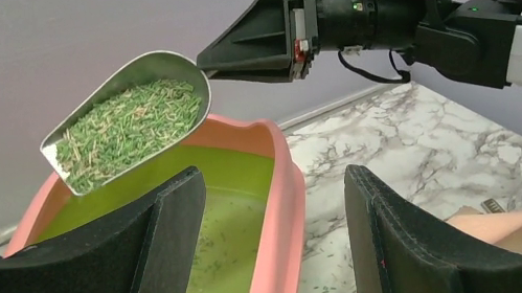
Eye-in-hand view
To reach the horizontal middle of the picture, the scoop seen at (160, 65) must slide right.
In image coordinates, the gripper lies on the following side of the litter box seen at (255, 285): right.
Sliding the scoop seen at (160, 65) over to the litter box seen at (255, 285) would move it in the image in this vertical direction: down.
